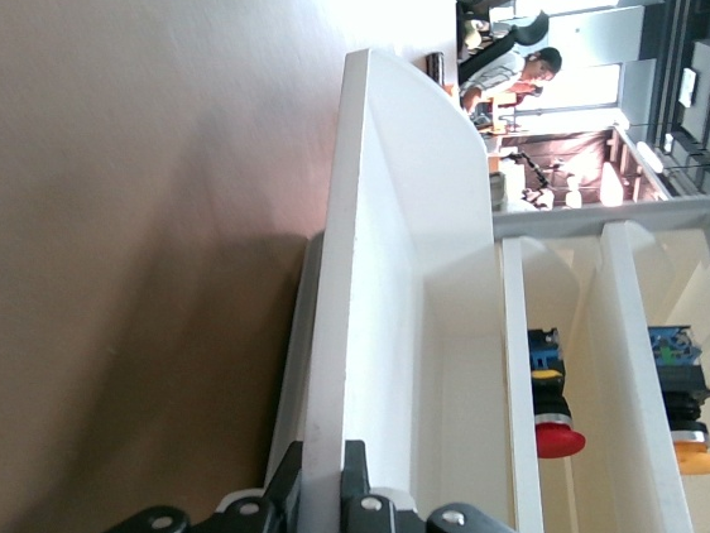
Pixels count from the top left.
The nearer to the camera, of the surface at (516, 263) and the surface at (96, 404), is the surface at (96, 404).
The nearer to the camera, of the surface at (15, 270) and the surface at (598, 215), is the surface at (15, 270).
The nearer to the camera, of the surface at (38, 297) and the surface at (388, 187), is the surface at (38, 297).
